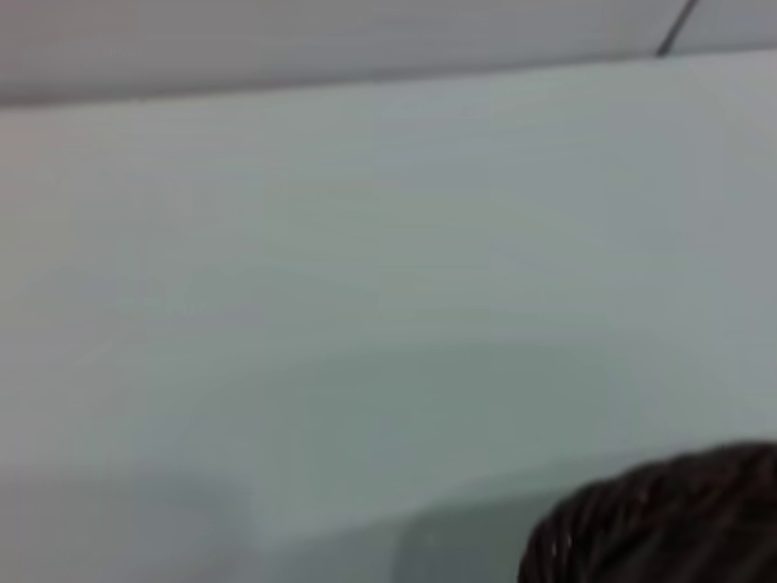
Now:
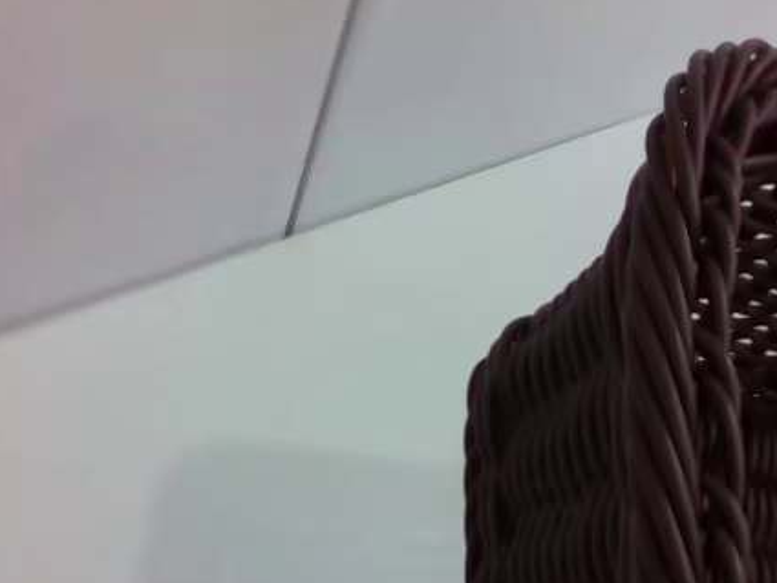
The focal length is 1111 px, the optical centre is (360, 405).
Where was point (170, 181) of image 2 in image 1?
out of view
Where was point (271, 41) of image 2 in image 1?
out of view
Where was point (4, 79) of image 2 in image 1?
out of view
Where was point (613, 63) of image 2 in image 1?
out of view
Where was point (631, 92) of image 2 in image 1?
out of view
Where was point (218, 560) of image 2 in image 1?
[497, 357]
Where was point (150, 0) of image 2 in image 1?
out of view
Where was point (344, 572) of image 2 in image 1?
[623, 413]
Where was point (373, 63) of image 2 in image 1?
out of view
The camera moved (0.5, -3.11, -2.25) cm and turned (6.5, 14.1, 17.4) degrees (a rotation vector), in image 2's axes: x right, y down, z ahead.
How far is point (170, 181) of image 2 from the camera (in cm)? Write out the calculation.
Match in image 1: out of view, so can't triangulate
Depth by eye ≈ 47.0 cm
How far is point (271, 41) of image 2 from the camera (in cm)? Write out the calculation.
Match in image 1: out of view, so can't triangulate
Depth by eye ≈ 43.9 cm
